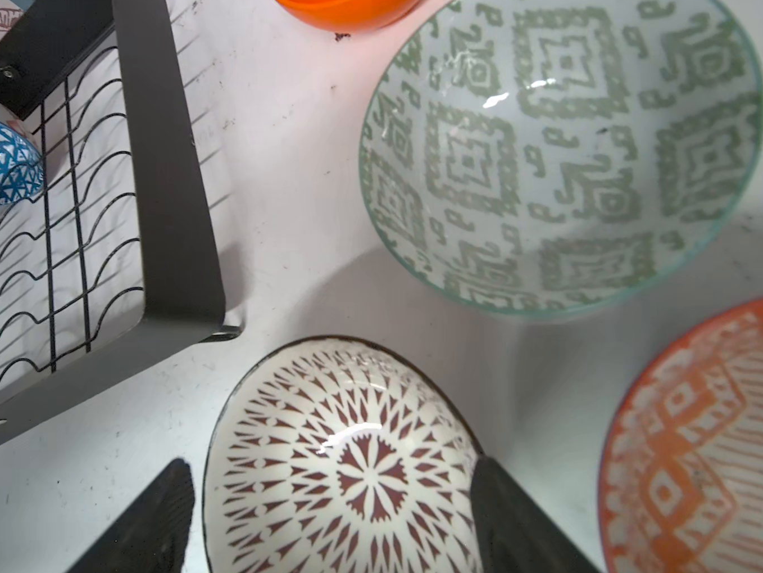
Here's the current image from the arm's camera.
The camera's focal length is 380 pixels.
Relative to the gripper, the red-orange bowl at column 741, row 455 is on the right.
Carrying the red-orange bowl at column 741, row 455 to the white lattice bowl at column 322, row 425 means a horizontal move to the left in the frame.
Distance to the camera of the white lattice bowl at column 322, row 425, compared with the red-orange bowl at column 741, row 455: farther.
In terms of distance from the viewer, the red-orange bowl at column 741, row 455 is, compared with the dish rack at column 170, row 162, closer.
